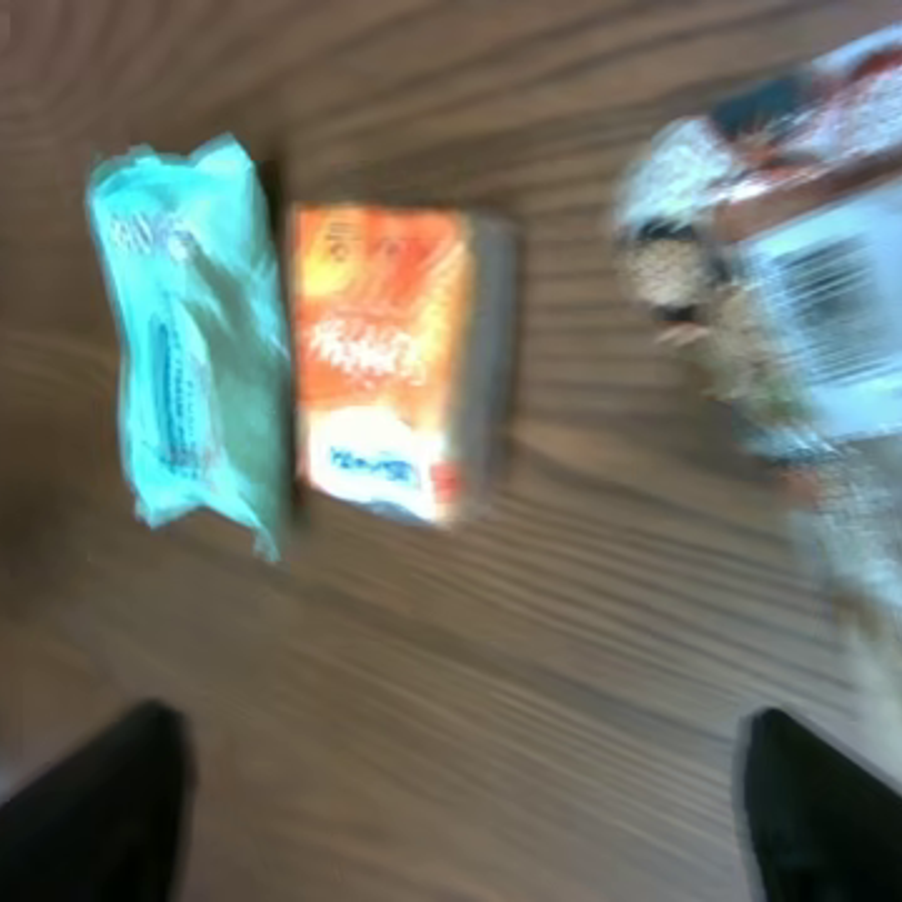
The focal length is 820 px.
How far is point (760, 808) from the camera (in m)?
0.09
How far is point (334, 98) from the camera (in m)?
0.22
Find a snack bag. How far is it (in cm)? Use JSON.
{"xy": [404, 271], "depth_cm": 18.6}
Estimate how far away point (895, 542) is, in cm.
15.0
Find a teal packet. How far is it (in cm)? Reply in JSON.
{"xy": [176, 209], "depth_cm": 23.4}
